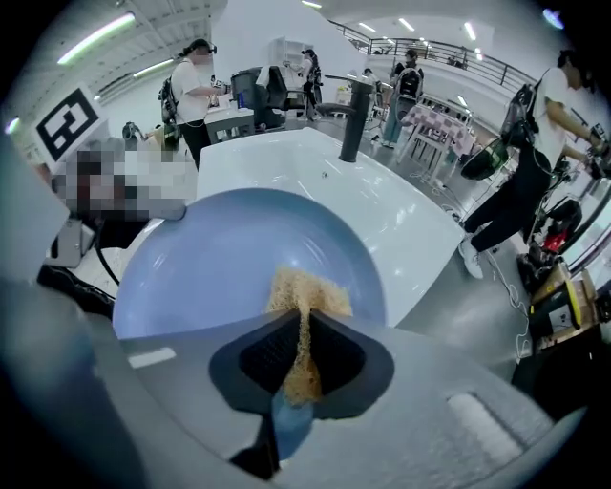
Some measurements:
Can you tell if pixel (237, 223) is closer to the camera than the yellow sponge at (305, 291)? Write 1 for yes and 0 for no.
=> 0
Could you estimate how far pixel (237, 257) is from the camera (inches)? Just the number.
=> 5.9
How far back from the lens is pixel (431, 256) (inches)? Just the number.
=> 6.5
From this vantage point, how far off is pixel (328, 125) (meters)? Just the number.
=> 2.305
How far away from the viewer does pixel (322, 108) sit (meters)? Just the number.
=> 0.212
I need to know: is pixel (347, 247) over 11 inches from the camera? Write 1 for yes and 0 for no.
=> 0
